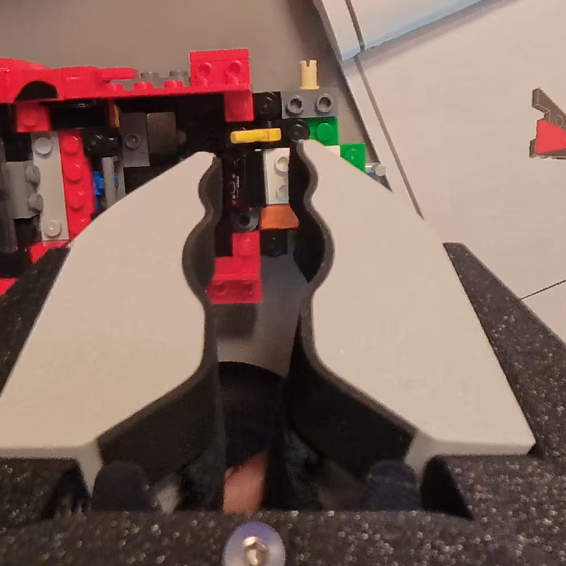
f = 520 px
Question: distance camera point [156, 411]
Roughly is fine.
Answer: Roughly 7 cm.

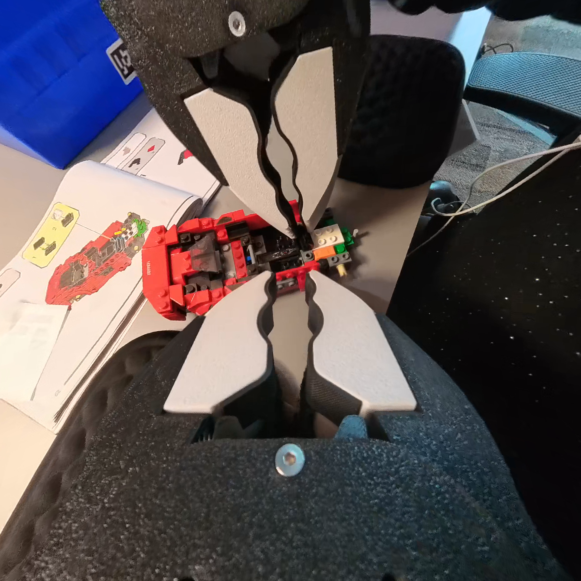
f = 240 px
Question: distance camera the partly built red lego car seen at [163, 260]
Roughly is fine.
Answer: Roughly 16 cm.

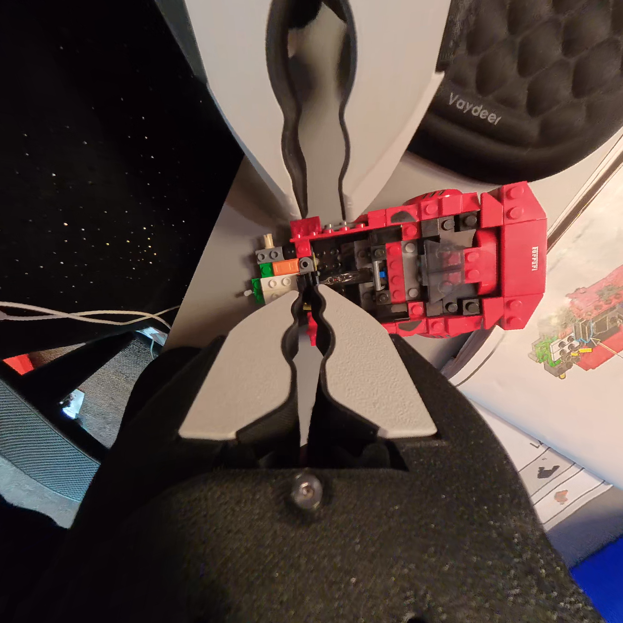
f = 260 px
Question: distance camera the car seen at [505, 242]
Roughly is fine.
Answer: Roughly 11 cm.

